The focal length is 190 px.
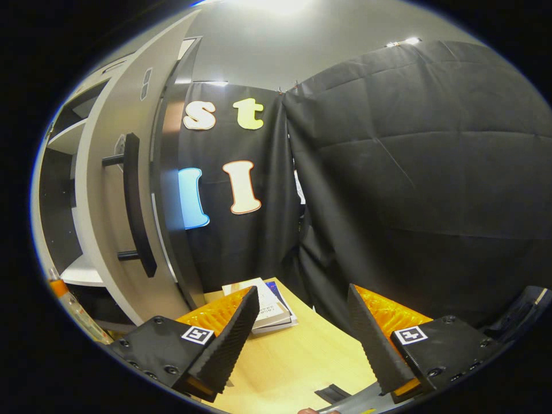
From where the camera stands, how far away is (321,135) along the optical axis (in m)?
0.798

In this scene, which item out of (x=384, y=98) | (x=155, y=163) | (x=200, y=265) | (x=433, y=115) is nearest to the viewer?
(x=155, y=163)

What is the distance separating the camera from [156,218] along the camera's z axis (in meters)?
0.295

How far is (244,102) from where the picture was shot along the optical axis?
3.202ft

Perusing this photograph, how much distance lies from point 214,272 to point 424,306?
94.9 centimetres

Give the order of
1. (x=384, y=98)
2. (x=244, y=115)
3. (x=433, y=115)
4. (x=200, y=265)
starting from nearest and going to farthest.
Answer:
(x=433, y=115)
(x=384, y=98)
(x=200, y=265)
(x=244, y=115)

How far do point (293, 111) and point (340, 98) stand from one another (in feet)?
1.271

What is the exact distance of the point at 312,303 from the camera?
39.44 inches

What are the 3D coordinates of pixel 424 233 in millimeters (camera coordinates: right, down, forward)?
(479, 96, 444)

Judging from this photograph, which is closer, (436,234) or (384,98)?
(436,234)

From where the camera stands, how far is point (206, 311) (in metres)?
0.098

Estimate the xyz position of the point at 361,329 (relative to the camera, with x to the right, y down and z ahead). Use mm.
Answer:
(51, 91, 83)

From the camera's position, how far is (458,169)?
31.8cm

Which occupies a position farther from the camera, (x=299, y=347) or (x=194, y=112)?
(x=194, y=112)

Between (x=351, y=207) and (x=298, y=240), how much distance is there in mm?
477

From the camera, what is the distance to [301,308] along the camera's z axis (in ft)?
2.004

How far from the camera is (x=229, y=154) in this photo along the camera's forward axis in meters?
0.916

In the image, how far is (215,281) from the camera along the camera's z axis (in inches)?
32.21

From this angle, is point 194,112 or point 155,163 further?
point 194,112

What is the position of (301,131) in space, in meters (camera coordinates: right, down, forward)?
(0.132, -0.488, 0.956)

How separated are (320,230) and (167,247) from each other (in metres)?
0.763

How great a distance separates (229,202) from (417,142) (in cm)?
85.8

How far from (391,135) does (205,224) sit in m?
0.856
